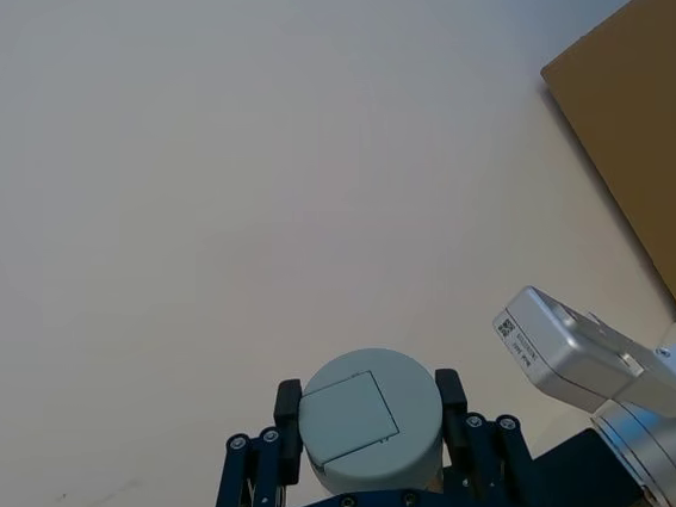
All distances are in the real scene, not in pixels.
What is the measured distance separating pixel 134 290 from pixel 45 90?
21.1cm

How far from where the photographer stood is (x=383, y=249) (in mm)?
581

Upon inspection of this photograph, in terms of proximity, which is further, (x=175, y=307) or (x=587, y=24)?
(x=587, y=24)

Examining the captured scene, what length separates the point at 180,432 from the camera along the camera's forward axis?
0.418 metres

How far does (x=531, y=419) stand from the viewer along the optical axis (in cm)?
60.8

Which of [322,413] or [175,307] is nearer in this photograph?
[322,413]

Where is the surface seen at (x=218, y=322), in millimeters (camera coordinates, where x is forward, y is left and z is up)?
(462, 116, -67)

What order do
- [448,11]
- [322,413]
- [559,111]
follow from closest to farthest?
[322,413], [448,11], [559,111]

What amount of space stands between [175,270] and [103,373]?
0.110 meters

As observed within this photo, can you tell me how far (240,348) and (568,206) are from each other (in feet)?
2.028

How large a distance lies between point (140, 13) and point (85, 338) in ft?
1.151

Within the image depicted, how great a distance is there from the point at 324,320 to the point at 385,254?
0.397ft

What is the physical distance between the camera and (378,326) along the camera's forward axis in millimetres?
546

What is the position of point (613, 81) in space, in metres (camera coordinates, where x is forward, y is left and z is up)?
(0.745, -0.453, 0.282)

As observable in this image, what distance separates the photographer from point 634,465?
0.251 metres

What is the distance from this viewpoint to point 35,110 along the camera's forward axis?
0.437 metres

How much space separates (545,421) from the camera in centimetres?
61.9

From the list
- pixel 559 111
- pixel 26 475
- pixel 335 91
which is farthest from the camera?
pixel 559 111

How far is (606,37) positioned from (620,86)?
0.082 meters

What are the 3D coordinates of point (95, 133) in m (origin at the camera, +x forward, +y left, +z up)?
(0.458, 0.236, 0.118)

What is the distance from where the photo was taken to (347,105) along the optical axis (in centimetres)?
61.8

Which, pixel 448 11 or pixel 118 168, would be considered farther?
pixel 448 11

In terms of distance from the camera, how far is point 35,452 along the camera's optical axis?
368 mm
